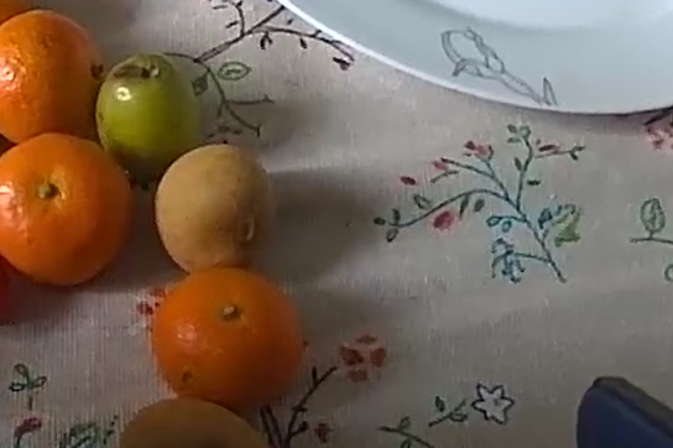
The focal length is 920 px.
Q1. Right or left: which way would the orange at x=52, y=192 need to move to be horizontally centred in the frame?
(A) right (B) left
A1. (A)

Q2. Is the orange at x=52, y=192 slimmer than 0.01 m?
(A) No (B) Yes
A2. (A)

